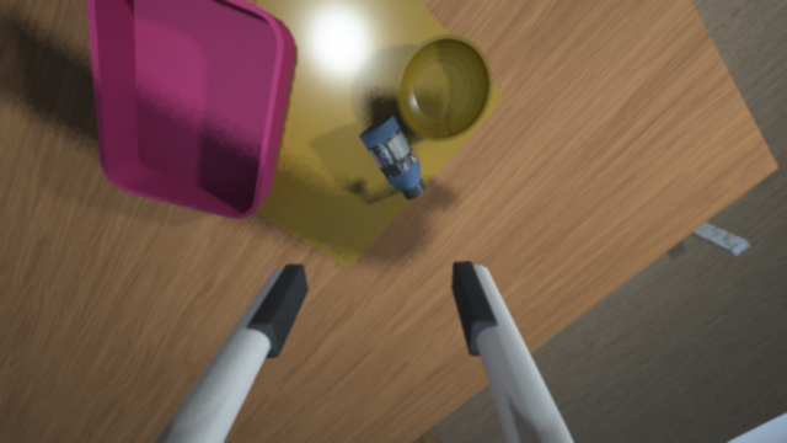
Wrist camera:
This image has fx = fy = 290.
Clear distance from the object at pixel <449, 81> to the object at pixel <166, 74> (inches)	4.3 inches
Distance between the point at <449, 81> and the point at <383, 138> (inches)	4.1 inches
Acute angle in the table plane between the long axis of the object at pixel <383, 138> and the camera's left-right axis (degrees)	60°
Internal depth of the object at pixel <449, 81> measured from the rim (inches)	1.0 inches
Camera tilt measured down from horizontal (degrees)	63°
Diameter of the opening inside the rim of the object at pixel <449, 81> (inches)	3.8 inches
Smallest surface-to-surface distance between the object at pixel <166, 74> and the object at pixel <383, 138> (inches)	3.4 inches
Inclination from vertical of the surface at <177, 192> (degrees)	0°
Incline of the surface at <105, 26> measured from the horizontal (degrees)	90°
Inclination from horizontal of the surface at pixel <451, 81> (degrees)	0°
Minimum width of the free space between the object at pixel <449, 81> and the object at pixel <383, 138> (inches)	0.3 inches
